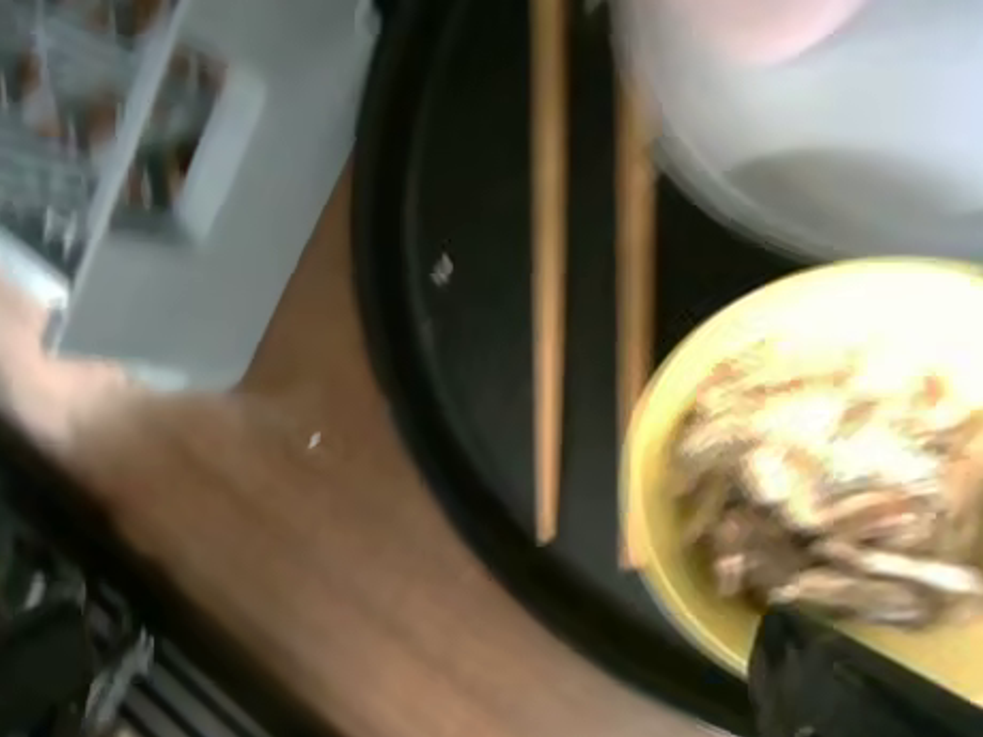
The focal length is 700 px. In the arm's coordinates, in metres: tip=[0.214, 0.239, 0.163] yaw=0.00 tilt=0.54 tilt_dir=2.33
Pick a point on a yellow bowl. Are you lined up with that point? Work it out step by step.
Yellow bowl: pixel (661, 532)
Where the gripper would land: (596, 460)
Offset right in the picture ≈ 0.025 m
Offset up in the picture ≈ -0.011 m
Picture right, in the arm's axes = (cos(yaw), sin(yaw)) = (cos(0.00), sin(0.00)) = (1.000, 0.000)
Picture up, in the arm's axes = (-sin(yaw), cos(yaw)) = (0.000, 1.000)
Move = offset right × picture right + offset up × picture up = 0.025 × (1.000, 0.000) + (-0.011) × (0.000, 1.000) = (0.025, -0.011) m
Target = tip + move = (0.214, 0.239) + (0.025, -0.011) = (0.239, 0.228) m
Length of the move = √(0.025² + (-0.011)²) = 0.027 m
Lined up (within 0.02 m)? 0.027 ≥ 0.02, so no
